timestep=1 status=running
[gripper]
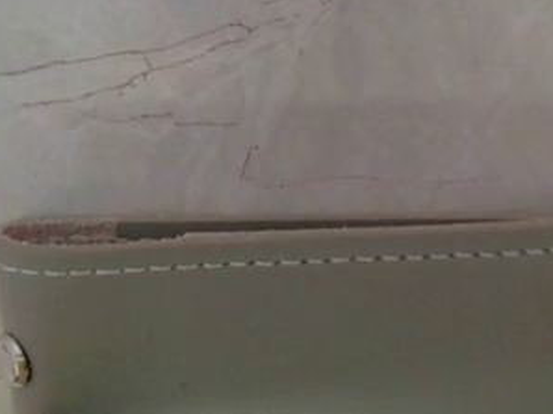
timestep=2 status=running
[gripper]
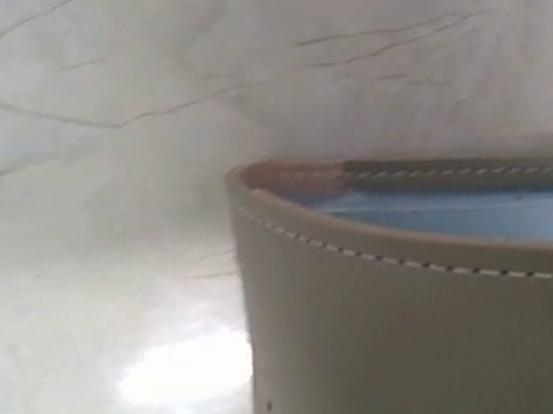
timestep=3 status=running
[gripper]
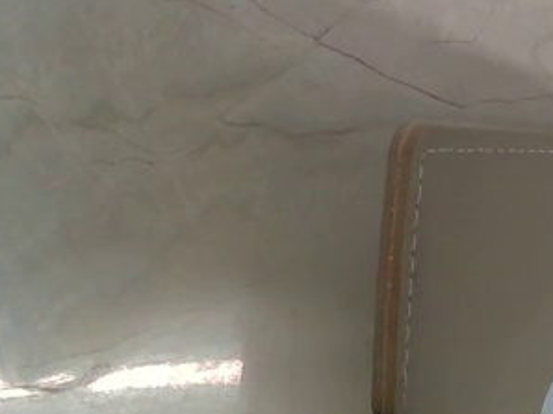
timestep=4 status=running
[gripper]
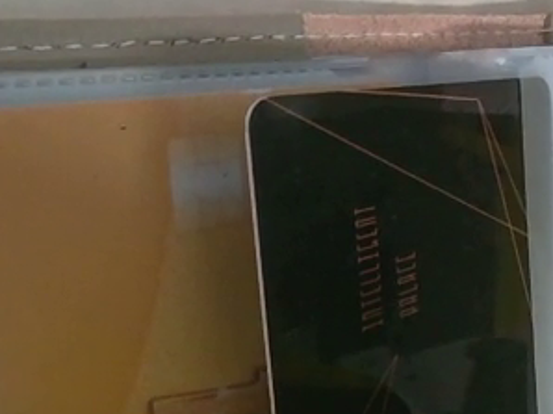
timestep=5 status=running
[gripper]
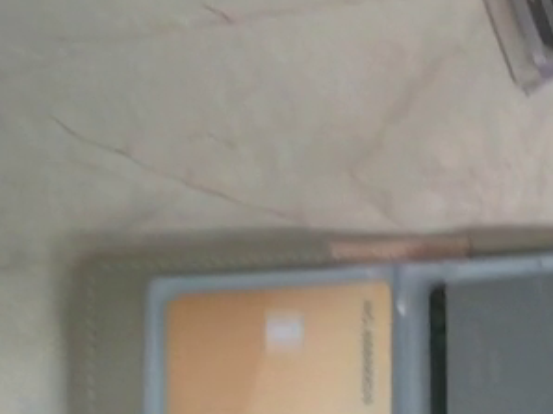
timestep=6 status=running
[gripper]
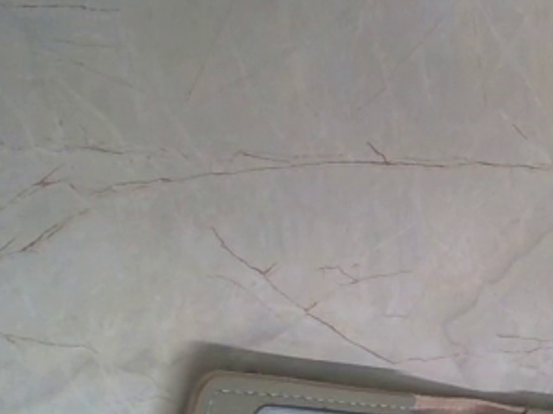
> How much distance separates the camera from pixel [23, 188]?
Estimated at 13.9 cm.
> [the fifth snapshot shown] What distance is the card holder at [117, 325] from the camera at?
About 16.4 cm.
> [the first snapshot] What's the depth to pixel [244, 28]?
Roughly 9.1 cm from the viewpoint.
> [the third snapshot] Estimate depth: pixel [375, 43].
It's roughly 12.9 cm from the lens.
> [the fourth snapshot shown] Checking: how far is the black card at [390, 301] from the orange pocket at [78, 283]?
About 3.7 cm.
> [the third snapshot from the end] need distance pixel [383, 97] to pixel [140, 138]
3.0 cm or so.
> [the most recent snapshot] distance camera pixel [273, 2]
Roughly 15.5 cm from the viewpoint.
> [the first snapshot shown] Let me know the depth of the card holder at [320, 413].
About 9.4 cm.
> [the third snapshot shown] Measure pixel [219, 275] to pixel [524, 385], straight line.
It comes to 6.0 cm.
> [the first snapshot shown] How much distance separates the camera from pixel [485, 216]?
About 9.8 cm from the camera.
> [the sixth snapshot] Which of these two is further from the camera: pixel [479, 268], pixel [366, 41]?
Pixel [479, 268] is the more distant one.
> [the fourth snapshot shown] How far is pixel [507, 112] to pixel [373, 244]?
The distance is about 3.2 cm.
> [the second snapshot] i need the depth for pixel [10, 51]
The camera is 13.8 cm from pixel [10, 51].
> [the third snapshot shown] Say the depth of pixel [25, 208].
It's 12.6 cm away.
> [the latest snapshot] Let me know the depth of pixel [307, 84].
That's 16.1 cm.
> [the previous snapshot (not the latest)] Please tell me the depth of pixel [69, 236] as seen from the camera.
I'd say 16.3 cm.
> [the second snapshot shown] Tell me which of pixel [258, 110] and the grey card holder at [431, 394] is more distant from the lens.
I think pixel [258, 110].
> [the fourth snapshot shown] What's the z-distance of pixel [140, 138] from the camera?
That's 9.1 cm.
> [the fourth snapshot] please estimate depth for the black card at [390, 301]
Somewhere near 9.1 cm.
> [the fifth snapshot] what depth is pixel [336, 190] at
Close to 18.5 cm.
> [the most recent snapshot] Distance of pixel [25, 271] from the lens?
Pixel [25, 271] sits about 14.1 cm away.
